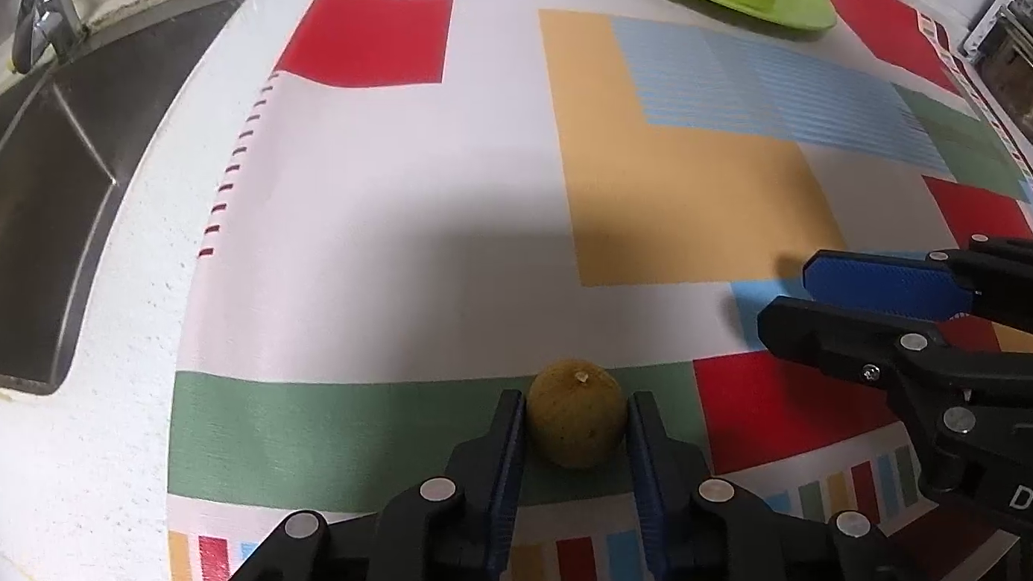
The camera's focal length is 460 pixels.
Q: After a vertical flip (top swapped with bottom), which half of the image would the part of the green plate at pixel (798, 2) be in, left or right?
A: Right.
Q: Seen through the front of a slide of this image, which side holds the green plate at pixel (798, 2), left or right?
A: Right.
